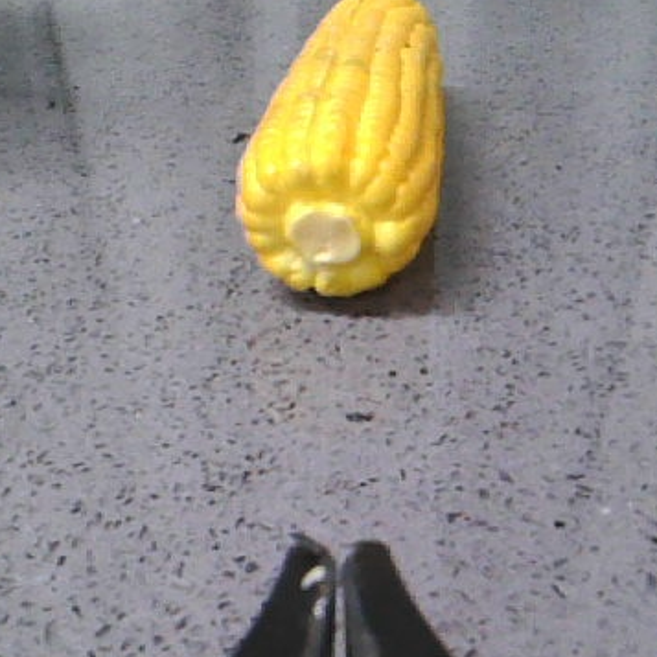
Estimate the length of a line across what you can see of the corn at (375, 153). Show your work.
Actual size ≈ 5.2 cm
Endpoints: (273, 97), (441, 190)
Apparent size = √((441 - 273)² + (190 - 97)²) = 192 px
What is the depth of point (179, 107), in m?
0.347
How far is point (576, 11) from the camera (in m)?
0.438
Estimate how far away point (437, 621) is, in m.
0.161
